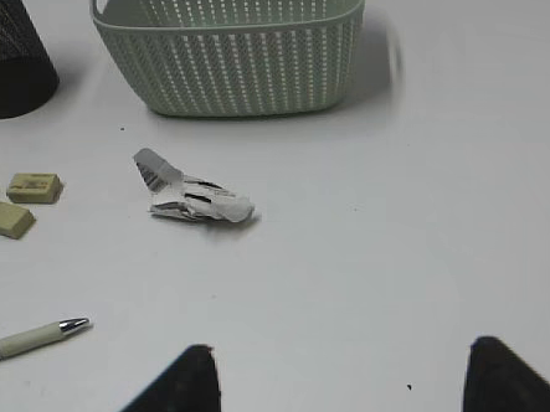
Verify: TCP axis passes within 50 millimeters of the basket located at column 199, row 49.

No.

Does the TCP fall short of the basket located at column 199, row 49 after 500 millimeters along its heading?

No.

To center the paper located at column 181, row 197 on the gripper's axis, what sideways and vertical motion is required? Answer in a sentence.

The alignment correction needed for the paper located at column 181, row 197 in gripper coordinates is 110 millimeters to the left and 69 millimeters down.

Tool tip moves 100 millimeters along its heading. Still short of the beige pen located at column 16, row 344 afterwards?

Yes.

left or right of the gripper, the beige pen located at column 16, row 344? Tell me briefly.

Should be left.

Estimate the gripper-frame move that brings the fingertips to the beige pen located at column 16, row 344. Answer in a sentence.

The gripper should go 198 millimeters to the left, 133 millimeters down and 230 millimeters forward.

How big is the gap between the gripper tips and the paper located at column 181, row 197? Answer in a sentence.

I estimate 347 millimeters.

